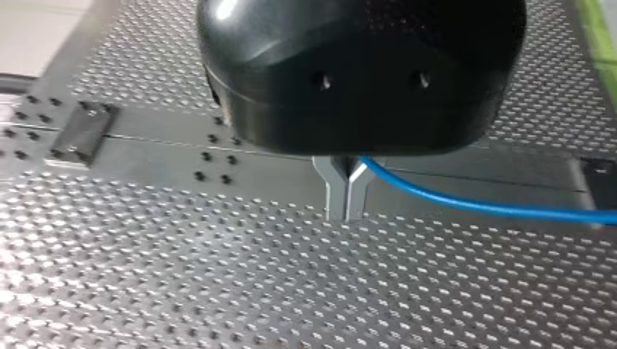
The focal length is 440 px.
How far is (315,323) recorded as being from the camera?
1.348 ft

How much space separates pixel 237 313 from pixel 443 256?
0.215 metres

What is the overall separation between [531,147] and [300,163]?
11.52 inches

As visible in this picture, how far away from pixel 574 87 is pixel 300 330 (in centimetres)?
52.2

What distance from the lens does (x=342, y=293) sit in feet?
1.412

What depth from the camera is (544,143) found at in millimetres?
564

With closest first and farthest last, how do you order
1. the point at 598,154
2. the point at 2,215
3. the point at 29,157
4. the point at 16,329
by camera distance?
the point at 16,329
the point at 2,215
the point at 29,157
the point at 598,154

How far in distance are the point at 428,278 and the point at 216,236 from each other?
0.222 m

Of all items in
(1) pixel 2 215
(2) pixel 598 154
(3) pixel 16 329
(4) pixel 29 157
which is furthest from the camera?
(2) pixel 598 154

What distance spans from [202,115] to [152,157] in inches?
3.46

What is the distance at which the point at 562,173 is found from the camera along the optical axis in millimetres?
534

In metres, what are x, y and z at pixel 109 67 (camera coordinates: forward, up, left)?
(0.615, 0.167, 0.282)

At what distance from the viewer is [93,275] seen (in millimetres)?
431

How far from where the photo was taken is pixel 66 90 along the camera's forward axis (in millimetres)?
584

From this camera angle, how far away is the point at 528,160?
545 mm

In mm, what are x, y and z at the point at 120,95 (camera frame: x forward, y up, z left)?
(584, 123, 255)

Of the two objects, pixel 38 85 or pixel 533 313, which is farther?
pixel 38 85

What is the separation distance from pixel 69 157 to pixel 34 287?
158 millimetres

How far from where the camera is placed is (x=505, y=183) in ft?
1.709

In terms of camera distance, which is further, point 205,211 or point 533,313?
point 205,211

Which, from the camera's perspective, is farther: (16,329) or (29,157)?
(29,157)

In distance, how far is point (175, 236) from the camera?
1.508 ft

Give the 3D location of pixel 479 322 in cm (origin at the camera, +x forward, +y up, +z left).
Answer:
(41.9, -12.6, -15.7)
